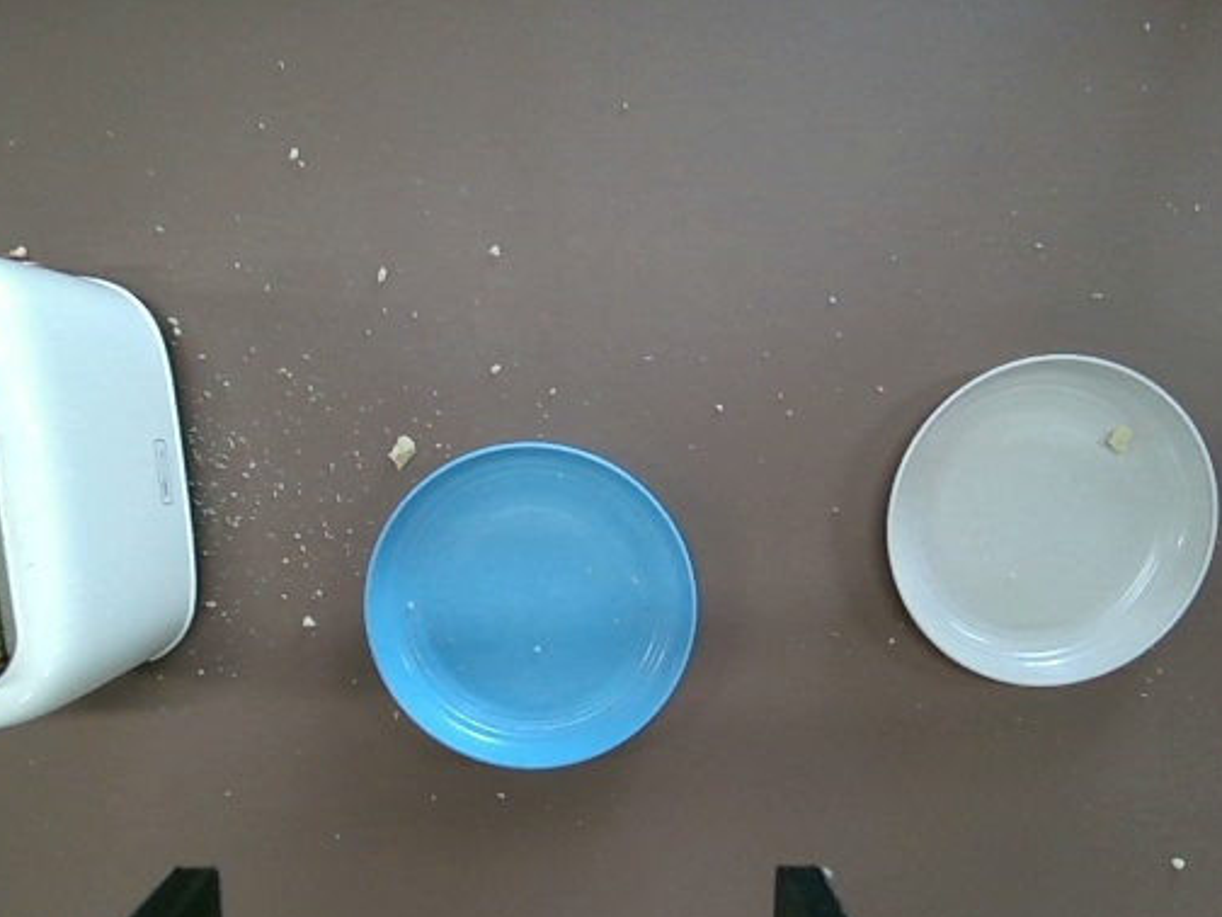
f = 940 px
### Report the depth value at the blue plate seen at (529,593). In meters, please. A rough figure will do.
I'd say 0.58 meters.

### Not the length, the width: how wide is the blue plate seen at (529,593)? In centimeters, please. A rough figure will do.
Somewhere near 20 centimeters.

